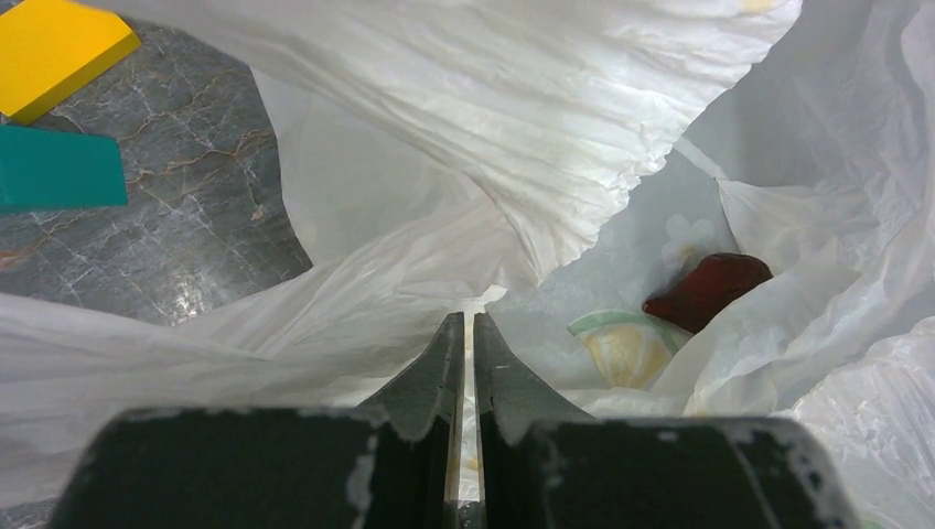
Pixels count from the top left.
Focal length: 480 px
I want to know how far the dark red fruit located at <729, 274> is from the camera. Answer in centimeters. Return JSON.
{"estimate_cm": 25.1}
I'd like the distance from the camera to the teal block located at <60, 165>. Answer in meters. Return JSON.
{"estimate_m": 0.161}
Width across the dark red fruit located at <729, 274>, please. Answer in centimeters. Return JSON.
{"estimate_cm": 2.5}
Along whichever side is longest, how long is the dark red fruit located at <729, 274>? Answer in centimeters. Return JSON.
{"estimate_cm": 5.8}
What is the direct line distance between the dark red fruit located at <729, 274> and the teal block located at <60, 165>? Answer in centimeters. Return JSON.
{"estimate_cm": 29.3}
